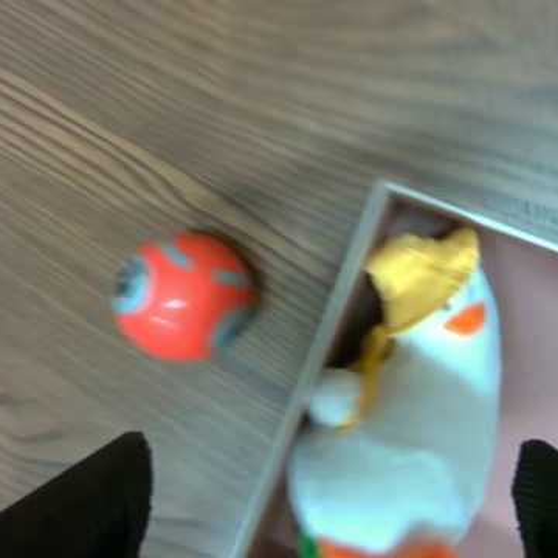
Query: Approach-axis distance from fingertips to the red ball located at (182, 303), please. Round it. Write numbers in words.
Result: four inches
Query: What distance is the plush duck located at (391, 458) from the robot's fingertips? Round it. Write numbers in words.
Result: four inches
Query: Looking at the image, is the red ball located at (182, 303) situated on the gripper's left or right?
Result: left
